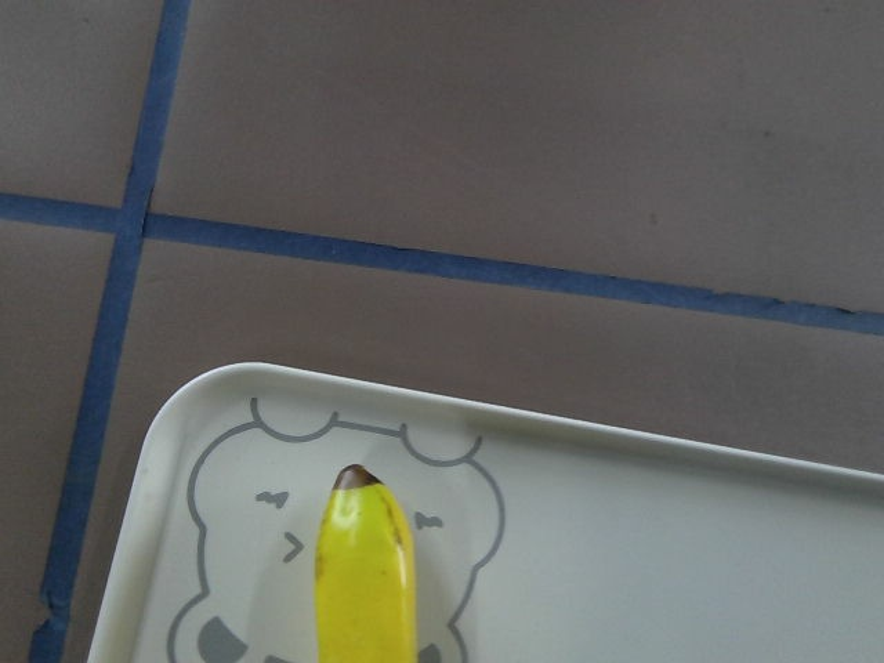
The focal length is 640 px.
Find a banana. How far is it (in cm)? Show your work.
Location: (363, 590)
Edges: (315, 564), (413, 564)
Apparent size = 413 − 315 = 98 px
Actual size ≈ 3.1 cm
Depth = focal length × actual size / apparent size = 640 × 3.1 / 98 = 20.2 cm
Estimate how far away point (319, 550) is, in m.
0.204
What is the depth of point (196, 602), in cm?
21.4
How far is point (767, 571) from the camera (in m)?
0.250
